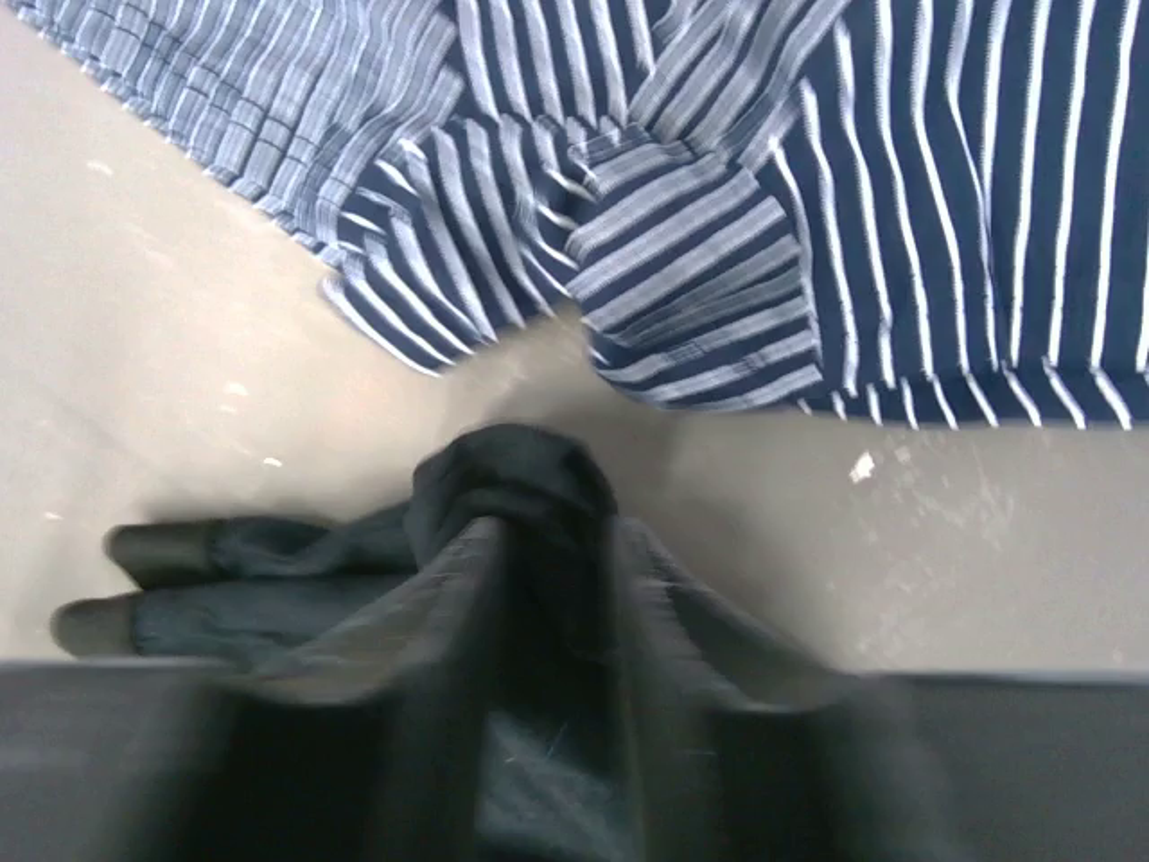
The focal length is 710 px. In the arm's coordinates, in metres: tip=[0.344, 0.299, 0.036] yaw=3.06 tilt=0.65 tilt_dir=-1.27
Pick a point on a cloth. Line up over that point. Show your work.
Cloth: pixel (799, 202)
Spot straight below the gripper: (556, 532)
Gap right in the picture ≈ 0.044 m
Gap up in the picture ≈ 0.067 m
Picture right, in the arm's axes = (cos(yaw), sin(yaw)) = (cos(3.06), sin(3.06)) = (-0.997, 0.082)
Picture up, in the arm's axes = (-sin(yaw), cos(yaw)) = (-0.082, -0.997)
Move = gap right * picture right + gap up * picture up = 0.044 * (-0.997, 0.082) + 0.067 * (-0.082, -0.997) = (-0.049, -0.063) m
Goal = tip + move = (0.344, 0.299) + (-0.049, -0.063) = (0.295, 0.236) m
Length of the move = sqrt((-0.049)^2 + (-0.063)^2) = 0.080 m
Lined up already (within 0.02 m)? 0.080 >= 0.02, so no
